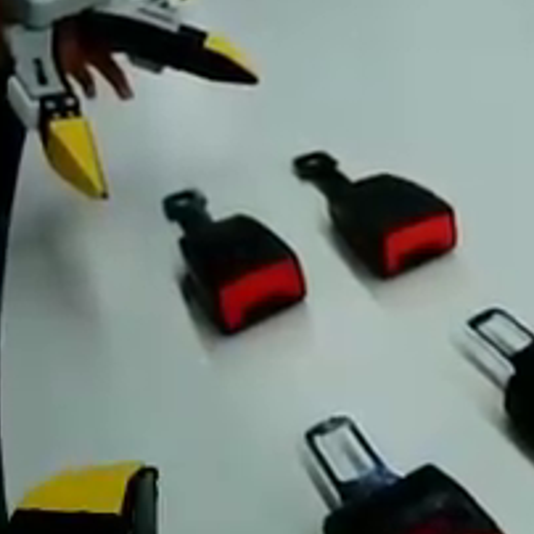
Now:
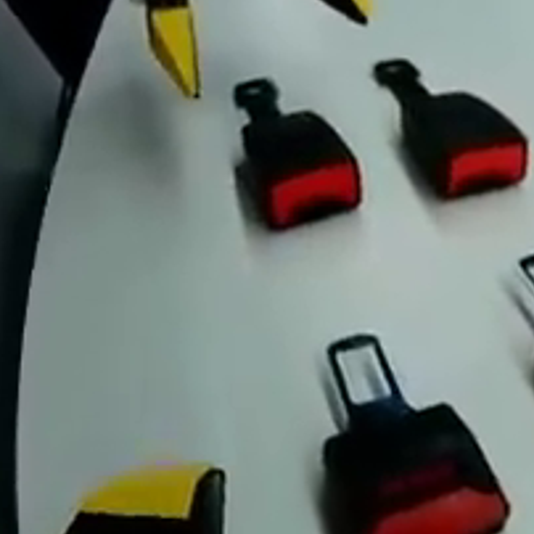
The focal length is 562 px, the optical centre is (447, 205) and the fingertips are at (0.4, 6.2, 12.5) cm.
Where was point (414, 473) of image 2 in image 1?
[414, 533]
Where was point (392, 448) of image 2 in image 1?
[388, 514]
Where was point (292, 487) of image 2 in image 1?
out of view
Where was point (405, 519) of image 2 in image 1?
out of view
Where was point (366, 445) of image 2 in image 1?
[362, 516]
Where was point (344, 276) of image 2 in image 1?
[305, 365]
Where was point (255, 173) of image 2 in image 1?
[199, 282]
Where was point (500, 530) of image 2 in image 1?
out of view
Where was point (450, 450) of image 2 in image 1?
[444, 506]
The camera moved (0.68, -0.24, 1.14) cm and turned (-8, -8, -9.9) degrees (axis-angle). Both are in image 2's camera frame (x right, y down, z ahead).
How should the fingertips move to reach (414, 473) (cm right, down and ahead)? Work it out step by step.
Same point in image 1: (414, 533)
Lens distortion: too large to triangulate
Depth by eye ~ 15.6 cm
Right of the camera ~ -1.0 cm
Down from the camera ~ 8.1 cm
Offset = (right, down, depth) - fingertips = (-1.0, 8.1, 15.6) - (0.4, 6.2, 12.5) = (-1.4, 1.9, 3.1) cm
Would closing now pinch that exact spot? no
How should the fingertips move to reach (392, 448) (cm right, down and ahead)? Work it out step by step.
Same point in image 1: (388, 514)
Lens distortion: too large to triangulate
Depth by eye ~ 16.3 cm
Right of the camera ~ -1.7 cm
Down from the camera ~ 7.6 cm
Offset = (right, down, depth) - fingertips = (-1.7, 7.6, 16.3) - (0.4, 6.2, 12.5) = (-2.1, 1.4, 3.8) cm
Would closing now pinch that exact spot? no
